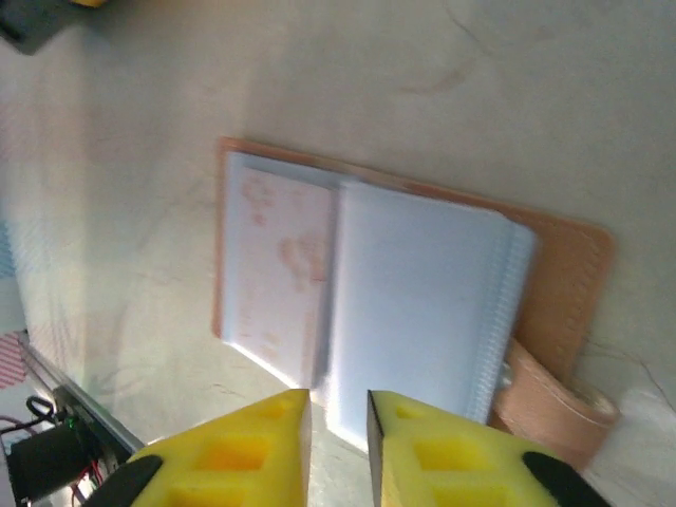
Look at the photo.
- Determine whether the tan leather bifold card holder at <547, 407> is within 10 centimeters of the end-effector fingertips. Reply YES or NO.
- YES.
